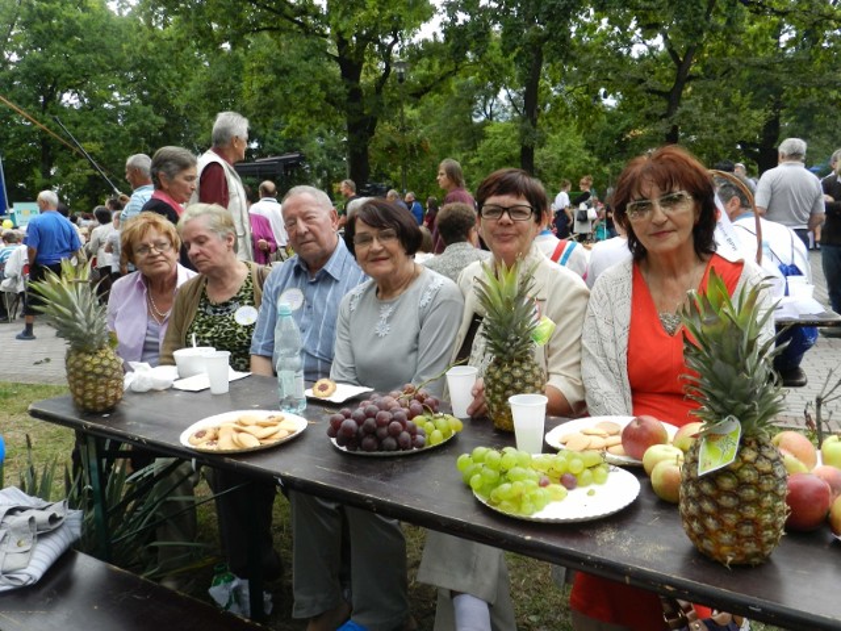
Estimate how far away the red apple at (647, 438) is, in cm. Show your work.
Opposite edges: (623, 449), (662, 423)
Actual size ≈ 13.3 cm
Apparent size = √((662 − 623)² + (449 − 423)²) = 47 px
Focal length ≈ 690 px
Distance = focal length × actual size / apparent size = 690 × 13.3 / 47 = 195.3 cm
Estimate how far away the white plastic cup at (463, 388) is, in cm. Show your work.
Opposite edges: (467, 365), (458, 418)
Actual size ≈ 19.3 cm
Apparent size = √((467 − 458)² + (418 − 365)²) = 54 px
Distance = focal length × actual size / apparent size = 690 × 19.3 / 54 = 246.6 cm
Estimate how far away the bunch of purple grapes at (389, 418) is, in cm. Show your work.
Opposite edges: (327, 435), (438, 404)
Actual size ≈ 35.9 cm
Apparent size = √((438 − 327)² + (435 − 404)²) = 115 px
Distance = focal length × actual size / apparent size = 690 × 35.9 / 115 = 215.4 cm
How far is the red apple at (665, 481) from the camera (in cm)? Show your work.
Opposite edges: (667, 459), (667, 502)
Actual size ≈ 10.7 cm
Apparent size = 502 − 459 = 43 px
Distance = focal length × actual size / apparent size = 690 × 10.7 / 43 = 171.7 cm
